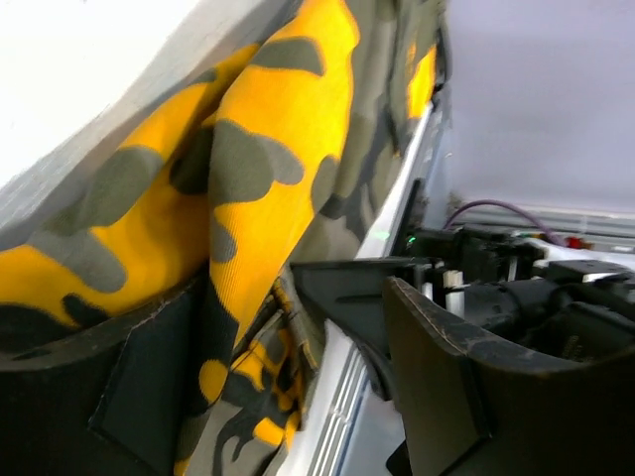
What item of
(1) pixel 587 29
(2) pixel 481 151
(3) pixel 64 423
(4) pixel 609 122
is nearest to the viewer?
(3) pixel 64 423

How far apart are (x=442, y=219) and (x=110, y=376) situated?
747 millimetres

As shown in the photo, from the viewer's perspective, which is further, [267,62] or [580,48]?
[580,48]

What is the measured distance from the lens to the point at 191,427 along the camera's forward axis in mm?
122

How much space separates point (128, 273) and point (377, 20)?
0.675 ft

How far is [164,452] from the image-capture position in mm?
105

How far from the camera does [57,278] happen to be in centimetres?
10.4

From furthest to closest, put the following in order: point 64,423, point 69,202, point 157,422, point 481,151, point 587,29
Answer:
point 481,151, point 587,29, point 69,202, point 157,422, point 64,423

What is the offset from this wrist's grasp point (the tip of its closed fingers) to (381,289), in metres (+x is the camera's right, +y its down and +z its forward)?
(0.049, 0.012, 0.091)

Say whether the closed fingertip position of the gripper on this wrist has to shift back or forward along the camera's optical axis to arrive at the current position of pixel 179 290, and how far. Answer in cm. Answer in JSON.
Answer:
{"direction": "back", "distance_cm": 2.5}

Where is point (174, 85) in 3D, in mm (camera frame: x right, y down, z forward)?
(-55, -63, 157)

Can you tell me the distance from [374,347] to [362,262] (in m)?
0.05

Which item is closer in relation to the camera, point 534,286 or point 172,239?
point 172,239

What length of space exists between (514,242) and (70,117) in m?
0.42

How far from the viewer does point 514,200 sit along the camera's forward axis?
77.1 cm

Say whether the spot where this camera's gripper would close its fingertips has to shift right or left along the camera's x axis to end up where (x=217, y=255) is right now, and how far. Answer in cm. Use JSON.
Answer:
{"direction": "left", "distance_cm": 2.4}

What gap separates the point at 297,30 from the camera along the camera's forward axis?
0.485 ft

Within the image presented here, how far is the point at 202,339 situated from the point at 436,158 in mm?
583

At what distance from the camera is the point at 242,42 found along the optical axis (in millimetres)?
191

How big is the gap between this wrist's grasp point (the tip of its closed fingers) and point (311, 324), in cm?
8.4

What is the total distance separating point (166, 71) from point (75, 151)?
5.0cm

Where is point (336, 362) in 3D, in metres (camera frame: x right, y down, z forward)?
(0.025, 0.112, 0.362)

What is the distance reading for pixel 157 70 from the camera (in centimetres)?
14.9

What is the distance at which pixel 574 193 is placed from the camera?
2.296ft

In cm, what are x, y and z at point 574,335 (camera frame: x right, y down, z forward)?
(15.4, 5.4, 22.3)

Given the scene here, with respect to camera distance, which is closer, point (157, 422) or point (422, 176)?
point (157, 422)

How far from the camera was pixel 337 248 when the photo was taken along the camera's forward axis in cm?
25.2
